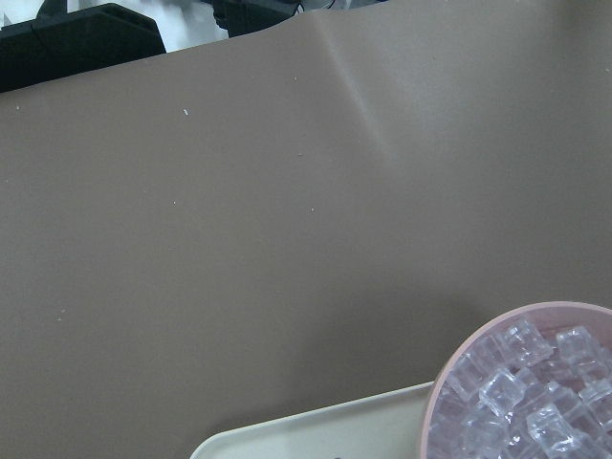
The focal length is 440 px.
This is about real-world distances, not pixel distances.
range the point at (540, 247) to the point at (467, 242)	67 mm
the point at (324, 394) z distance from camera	353 mm
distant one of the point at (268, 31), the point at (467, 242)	The point at (268, 31)
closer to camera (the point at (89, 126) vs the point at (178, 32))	The point at (89, 126)
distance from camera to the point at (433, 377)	360 mm
